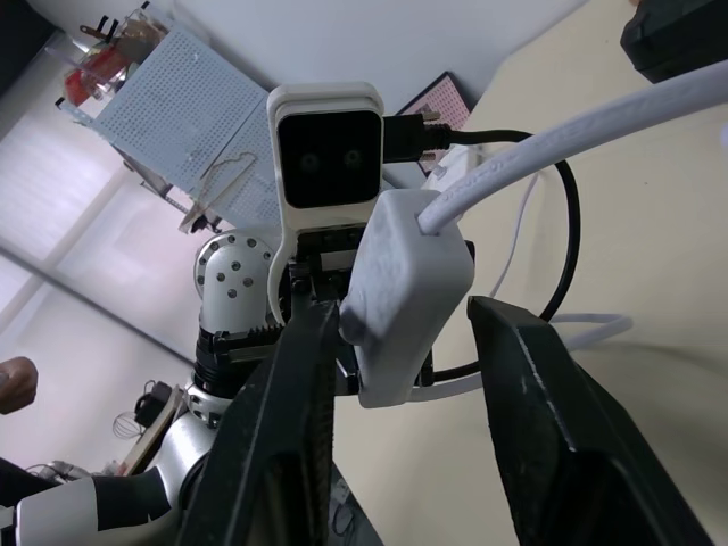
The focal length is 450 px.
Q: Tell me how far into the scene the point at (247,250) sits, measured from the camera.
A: 29.4 cm
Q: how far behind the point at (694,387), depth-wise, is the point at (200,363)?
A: 9.1 cm
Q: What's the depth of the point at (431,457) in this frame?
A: 34.6 cm
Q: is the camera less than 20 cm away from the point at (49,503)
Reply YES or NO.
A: NO
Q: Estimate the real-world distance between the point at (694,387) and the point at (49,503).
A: 37.5 cm
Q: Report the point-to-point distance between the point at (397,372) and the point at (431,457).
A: 27.1 cm
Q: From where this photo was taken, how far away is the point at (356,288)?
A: 10.8 cm
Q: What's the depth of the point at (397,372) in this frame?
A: 10.7 cm
